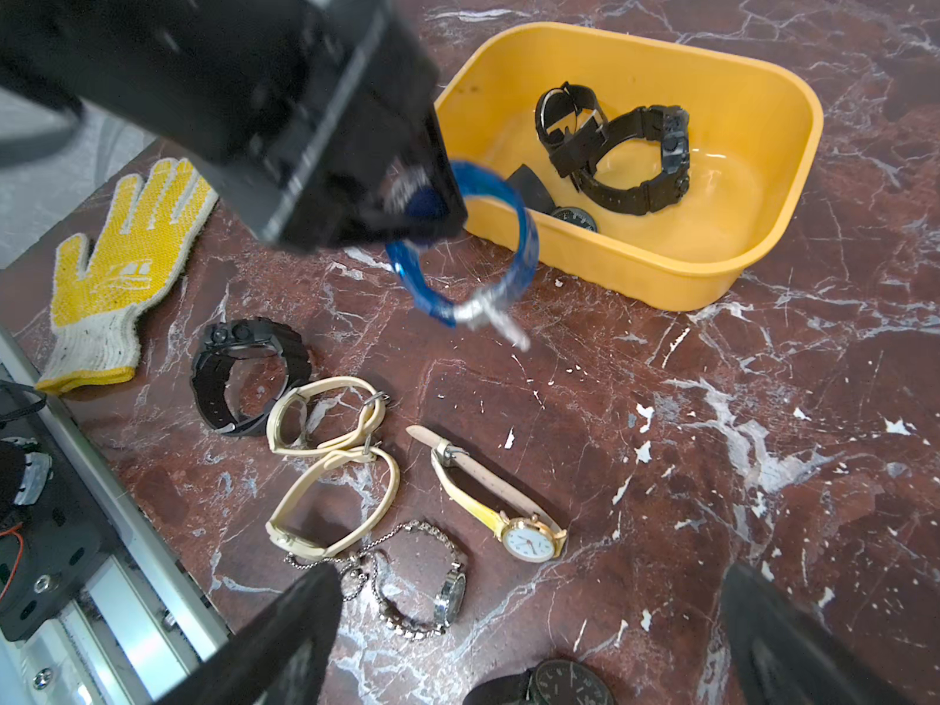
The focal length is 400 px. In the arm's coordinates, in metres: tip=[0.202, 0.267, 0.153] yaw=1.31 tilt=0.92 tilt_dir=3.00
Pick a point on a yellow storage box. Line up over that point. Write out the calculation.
Yellow storage box: pixel (648, 288)
Going straight down, the gripper lands at: (569, 569)
Offset right in the image: about 0.056 m
Offset up in the image: about 0.148 m
Image right, in the arm's axes = (cos(yaw), sin(yaw)) = (cos(1.31), sin(1.31)) = (0.258, 0.966)
Image up, in the arm's axes = (-sin(yaw), cos(yaw)) = (-0.966, 0.258)
Move = offset right * image right + offset up * image up = 0.056 * (0.258, 0.966) + 0.148 * (-0.966, 0.258) = (-0.129, 0.092) m
Target = tip + move = (0.202, 0.267) + (-0.129, 0.092) = (0.073, 0.359) m
Length of the move = sqrt((-0.129)^2 + 0.092^2) = 0.158 m
Lined up before moving (within 0.02 m)? 0.158 >= 0.02, so no
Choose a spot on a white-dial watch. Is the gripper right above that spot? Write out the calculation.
White-dial watch: pixel (530, 540)
Going straight down, the gripper lands at: (569, 569)
Offset right in the image: about -0.020 m
Offset up in the image: about 0.014 m
Image right, in the arm's axes = (cos(yaw), sin(yaw)) = (cos(1.31), sin(1.31)) = (0.258, 0.966)
Image up, in the arm's axes = (-sin(yaw), cos(yaw)) = (-0.966, 0.258)
Move = offset right * image right + offset up * image up = -0.020 * (0.258, 0.966) + 0.014 * (-0.966, 0.258) = (-0.019, -0.016) m
Target = tip + move = (0.202, 0.267) + (-0.019, -0.016) = (0.183, 0.251) m
Length of the move = sqrt((-0.019)^2 + (-0.016)^2) = 0.025 m
Lined up (within 0.02 m)? 0.025 >= 0.02, so no
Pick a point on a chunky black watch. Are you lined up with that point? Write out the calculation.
Chunky black watch: pixel (643, 159)
Going straight down, the gripper lands at: (569, 569)
Offset right in the image: about 0.070 m
Offset up in the image: about 0.278 m
Image right, in the arm's axes = (cos(yaw), sin(yaw)) = (cos(1.31), sin(1.31)) = (0.258, 0.966)
Image up, in the arm's axes = (-sin(yaw), cos(yaw)) = (-0.966, 0.258)
Move = offset right * image right + offset up * image up = 0.070 * (0.258, 0.966) + 0.278 * (-0.966, 0.258) = (-0.250, 0.139) m
Target = tip + move = (0.202, 0.267) + (-0.250, 0.139) = (-0.048, 0.406) m
Length of the move = sqrt((-0.250)^2 + 0.139^2) = 0.286 m
Lined up (within 0.02 m)? 0.286 >= 0.02, so no
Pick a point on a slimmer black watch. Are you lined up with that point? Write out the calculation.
Slimmer black watch: pixel (567, 117)
Going straight down, the gripper lands at: (569, 569)
Offset right in the image: about 0.009 m
Offset up in the image: about 0.322 m
Image right, in the arm's axes = (cos(yaw), sin(yaw)) = (cos(1.31), sin(1.31)) = (0.258, 0.966)
Image up, in the arm's axes = (-sin(yaw), cos(yaw)) = (-0.966, 0.258)
Move = offset right * image right + offset up * image up = 0.009 * (0.258, 0.966) + 0.322 * (-0.966, 0.258) = (-0.309, 0.092) m
Target = tip + move = (0.202, 0.267) + (-0.309, 0.092) = (-0.107, 0.359) m
Length of the move = sqrt((-0.309)^2 + 0.092^2) = 0.322 m
Lined up (within 0.02 m)? 0.322 >= 0.02, so no
